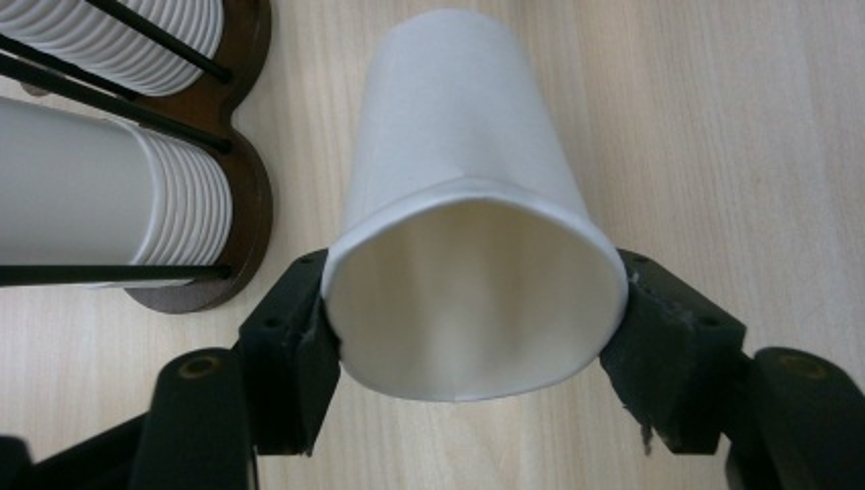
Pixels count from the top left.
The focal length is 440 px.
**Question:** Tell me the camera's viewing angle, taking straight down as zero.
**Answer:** Roughly 16°.

